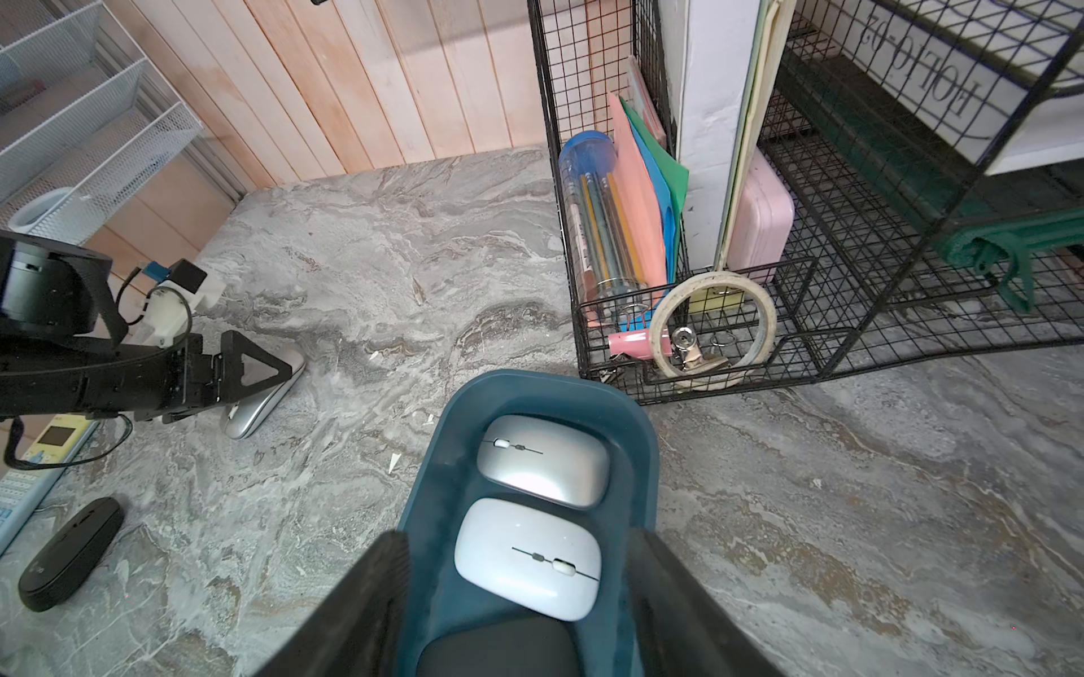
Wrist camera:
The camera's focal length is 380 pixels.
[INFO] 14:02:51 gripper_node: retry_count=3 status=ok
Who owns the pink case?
I can't tell who owns it from the photo.
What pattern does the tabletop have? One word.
Marble
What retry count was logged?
The logged retry count was 3.
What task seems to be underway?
Collecting computer mice
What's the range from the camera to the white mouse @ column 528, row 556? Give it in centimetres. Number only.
26.8
